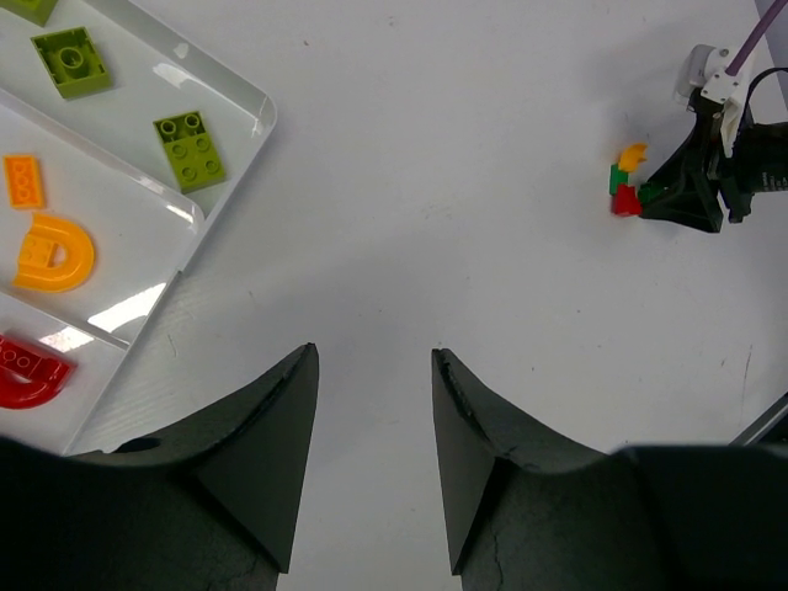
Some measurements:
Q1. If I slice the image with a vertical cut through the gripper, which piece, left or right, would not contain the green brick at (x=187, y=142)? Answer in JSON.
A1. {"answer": "right"}

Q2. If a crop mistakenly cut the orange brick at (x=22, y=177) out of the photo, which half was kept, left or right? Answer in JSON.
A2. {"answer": "right"}

